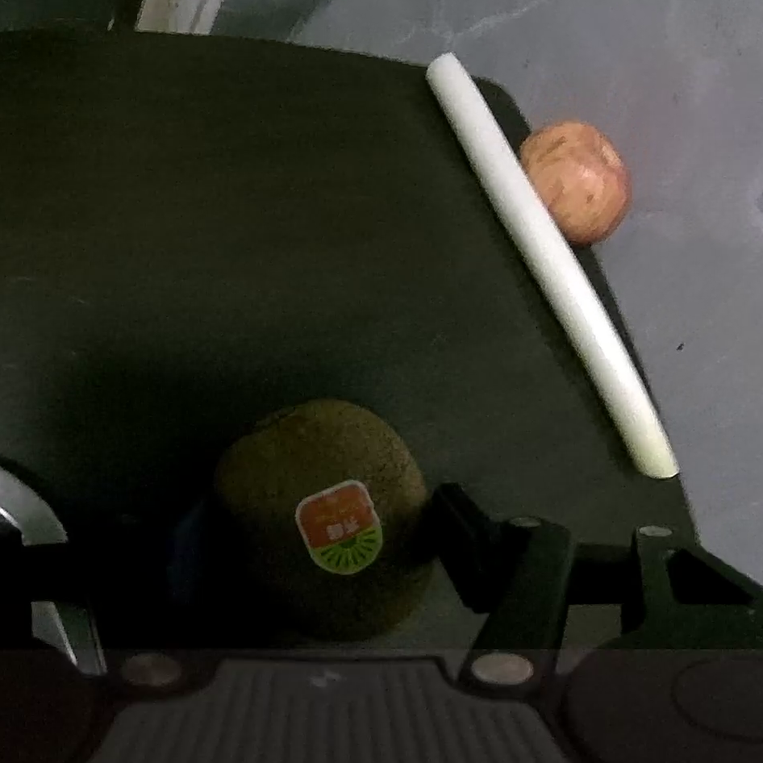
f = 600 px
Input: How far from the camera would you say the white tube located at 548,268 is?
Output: about 283 mm
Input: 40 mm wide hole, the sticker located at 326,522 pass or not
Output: yes
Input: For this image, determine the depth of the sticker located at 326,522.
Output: about 127 mm
